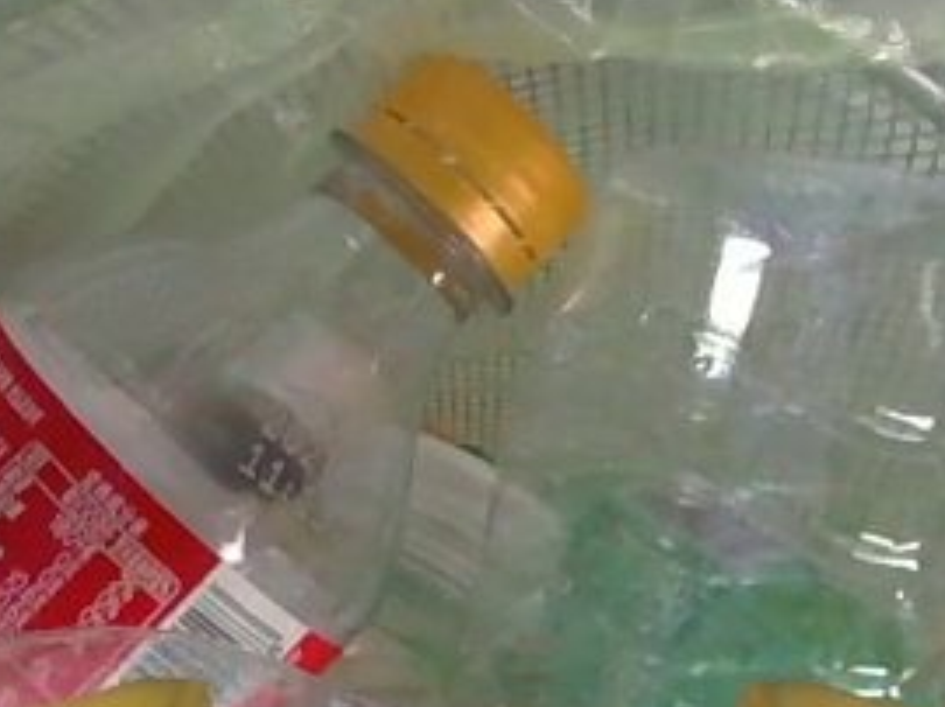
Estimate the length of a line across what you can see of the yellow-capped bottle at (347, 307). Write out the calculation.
Real size ≈ 8.5 cm
Endpoints: (2, 631), (541, 127)
Size in the image = √((541 - 2)² + (631 - 127)²) = 738 px
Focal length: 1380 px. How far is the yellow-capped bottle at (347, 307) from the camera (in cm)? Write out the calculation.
Depth = focal length · real size / size in the image = 1380 · 8.5 / 738 = 15.9 cm
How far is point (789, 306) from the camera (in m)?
0.178
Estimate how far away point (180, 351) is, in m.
0.154
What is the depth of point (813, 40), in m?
0.176
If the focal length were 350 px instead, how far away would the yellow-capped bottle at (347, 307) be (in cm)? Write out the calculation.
Depth = focal length · real size / size in the image = 350 · 8.5 / 738 = 4.0 cm
